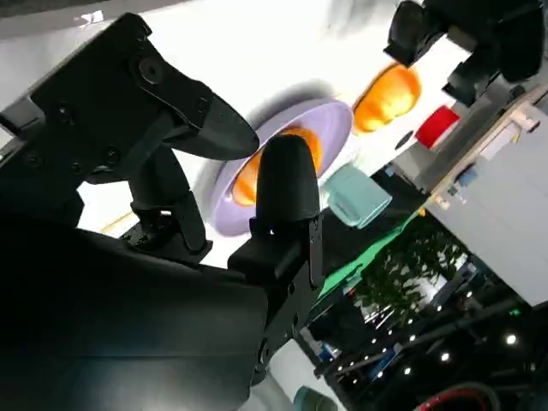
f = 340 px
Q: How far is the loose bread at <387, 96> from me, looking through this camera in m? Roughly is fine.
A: 0.4 m
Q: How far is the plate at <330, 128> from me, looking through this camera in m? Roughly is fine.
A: 0.4 m
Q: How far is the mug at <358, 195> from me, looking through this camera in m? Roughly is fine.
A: 0.6 m
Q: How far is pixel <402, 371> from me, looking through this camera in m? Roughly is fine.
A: 4.7 m
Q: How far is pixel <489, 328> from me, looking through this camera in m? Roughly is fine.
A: 4.2 m
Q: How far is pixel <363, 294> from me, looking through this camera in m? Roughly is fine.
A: 4.2 m
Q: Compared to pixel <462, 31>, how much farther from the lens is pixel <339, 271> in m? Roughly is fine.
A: 0.8 m
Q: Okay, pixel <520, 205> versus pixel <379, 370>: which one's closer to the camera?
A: pixel <520, 205>
